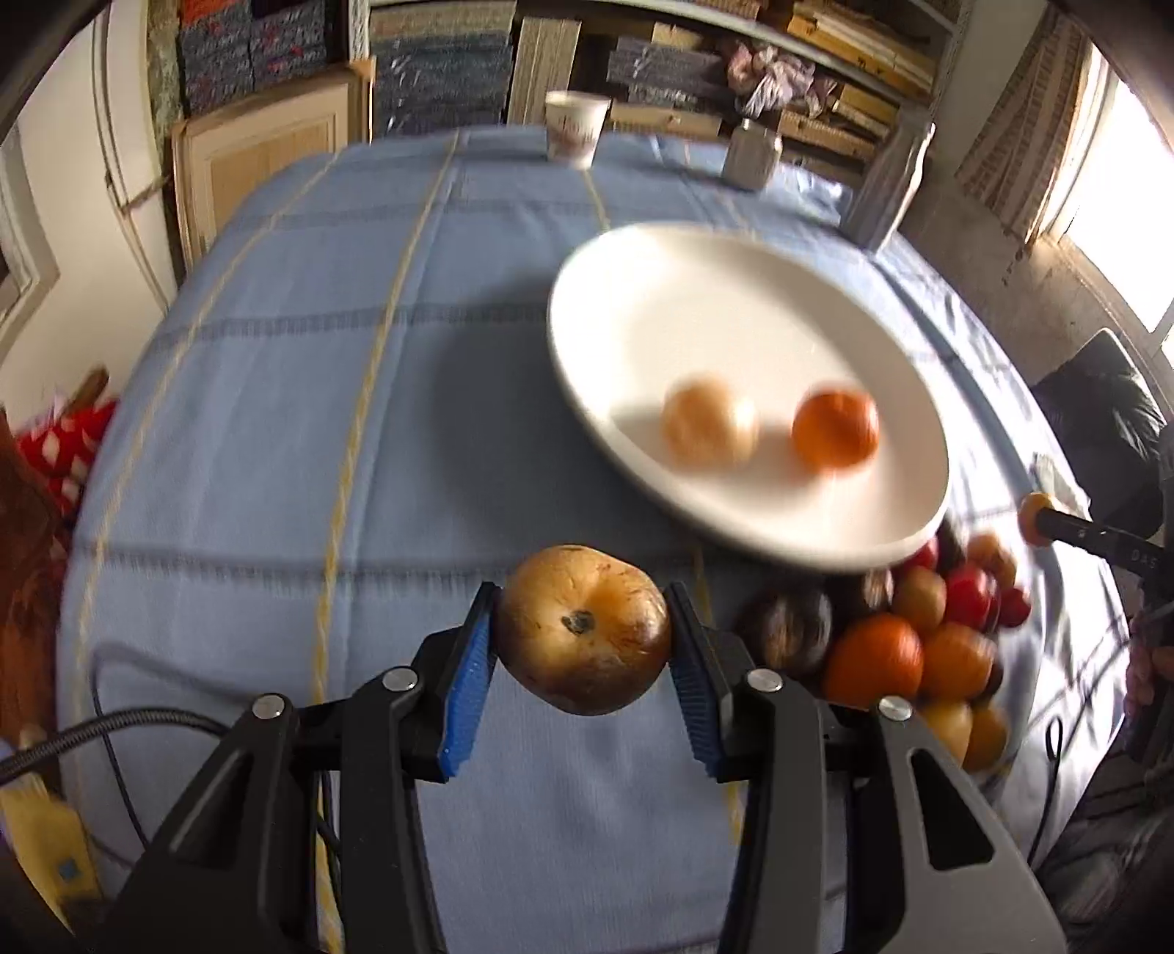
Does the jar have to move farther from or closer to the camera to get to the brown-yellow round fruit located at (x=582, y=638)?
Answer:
closer
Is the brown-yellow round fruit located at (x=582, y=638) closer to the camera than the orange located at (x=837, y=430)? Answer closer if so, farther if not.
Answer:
closer
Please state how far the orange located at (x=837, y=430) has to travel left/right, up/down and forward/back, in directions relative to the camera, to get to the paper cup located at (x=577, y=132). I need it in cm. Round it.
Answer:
13 to the left, 36 up and 20 forward
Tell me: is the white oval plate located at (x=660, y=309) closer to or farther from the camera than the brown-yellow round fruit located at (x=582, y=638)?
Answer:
farther
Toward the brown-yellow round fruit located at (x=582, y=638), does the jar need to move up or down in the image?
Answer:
down
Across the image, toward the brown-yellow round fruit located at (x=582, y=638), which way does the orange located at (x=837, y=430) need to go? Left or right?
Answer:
left
